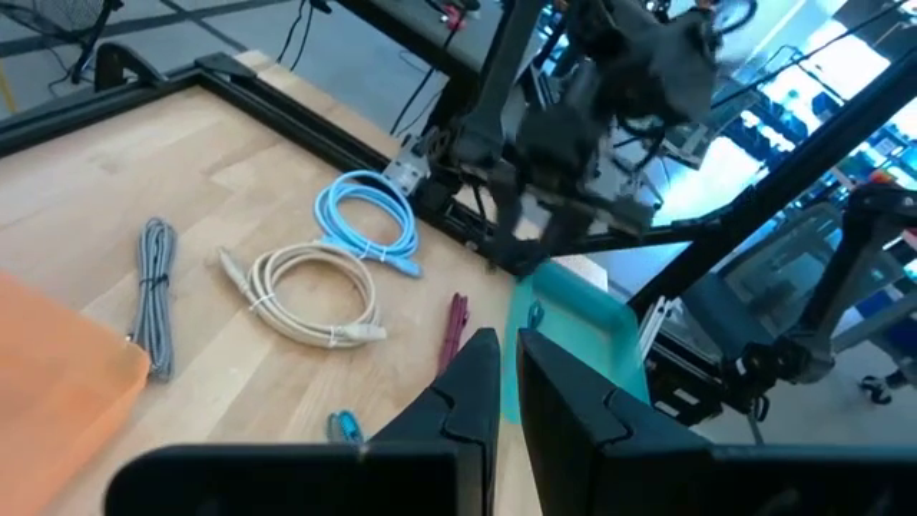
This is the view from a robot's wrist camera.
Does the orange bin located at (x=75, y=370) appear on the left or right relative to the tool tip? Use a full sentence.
With respect to the fingers, the orange bin located at (x=75, y=370) is located on the left.
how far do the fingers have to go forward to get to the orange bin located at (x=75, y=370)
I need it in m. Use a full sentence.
The axial distance from the jaws to the orange bin located at (x=75, y=370) is 0.192m.
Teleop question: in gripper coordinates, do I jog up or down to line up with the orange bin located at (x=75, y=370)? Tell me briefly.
You'd move down.
